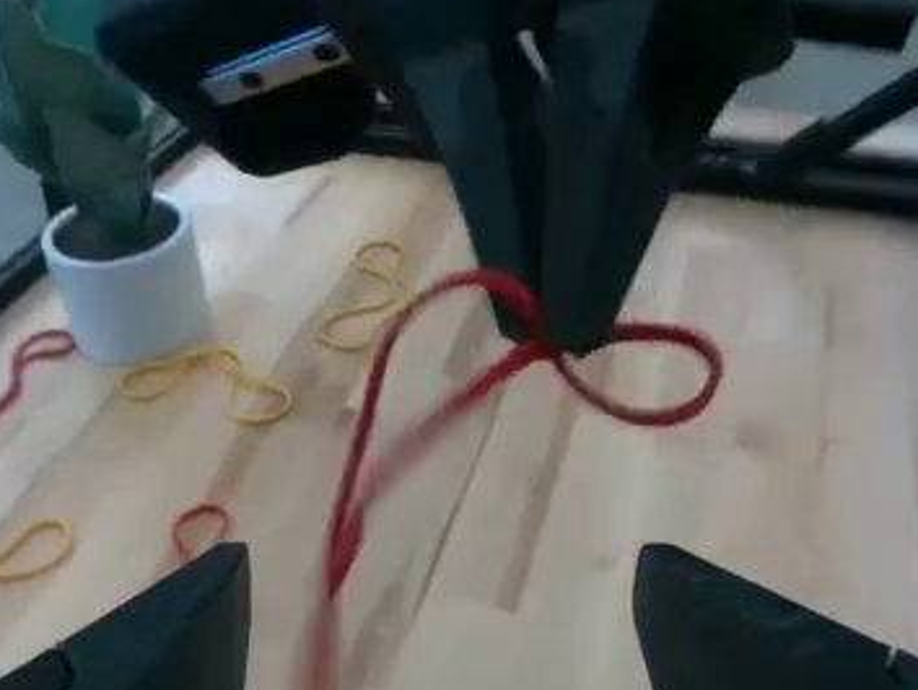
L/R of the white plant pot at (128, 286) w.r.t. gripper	Left.
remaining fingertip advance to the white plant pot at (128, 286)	16.1 inches.
